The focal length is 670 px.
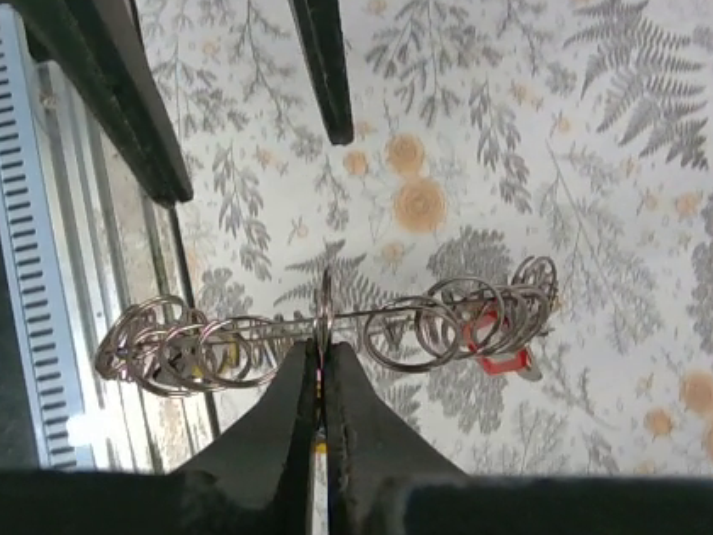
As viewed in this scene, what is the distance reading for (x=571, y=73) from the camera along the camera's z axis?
0.519 meters

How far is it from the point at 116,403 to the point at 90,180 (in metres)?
0.169

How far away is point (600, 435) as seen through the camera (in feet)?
1.632

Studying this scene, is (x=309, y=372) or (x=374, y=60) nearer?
(x=309, y=372)

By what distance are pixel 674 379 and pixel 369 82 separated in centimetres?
32.0

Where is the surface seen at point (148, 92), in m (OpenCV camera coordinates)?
(-0.040, -0.034, 0.127)

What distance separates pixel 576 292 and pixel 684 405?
0.377 feet

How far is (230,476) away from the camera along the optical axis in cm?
7.3

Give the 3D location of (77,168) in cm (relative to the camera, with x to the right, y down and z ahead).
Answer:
(-21.3, -7.5, 49.7)

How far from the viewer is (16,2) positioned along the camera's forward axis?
0.106 metres

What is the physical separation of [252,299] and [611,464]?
0.959ft

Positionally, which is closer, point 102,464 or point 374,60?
point 102,464

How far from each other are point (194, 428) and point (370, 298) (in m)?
0.162

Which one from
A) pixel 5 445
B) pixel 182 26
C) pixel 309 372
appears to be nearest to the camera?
pixel 309 372

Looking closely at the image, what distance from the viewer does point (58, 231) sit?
1.613 feet

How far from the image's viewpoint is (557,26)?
522 mm

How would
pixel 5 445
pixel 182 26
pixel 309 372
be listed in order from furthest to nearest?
1. pixel 182 26
2. pixel 5 445
3. pixel 309 372

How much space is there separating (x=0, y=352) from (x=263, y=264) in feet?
0.680

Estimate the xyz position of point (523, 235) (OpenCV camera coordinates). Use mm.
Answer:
(126, -24, 507)

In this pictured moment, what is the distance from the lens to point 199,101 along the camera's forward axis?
50.6cm

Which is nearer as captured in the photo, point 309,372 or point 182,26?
point 309,372

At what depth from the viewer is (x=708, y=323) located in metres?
0.508

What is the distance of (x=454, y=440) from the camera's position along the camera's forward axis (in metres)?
0.493
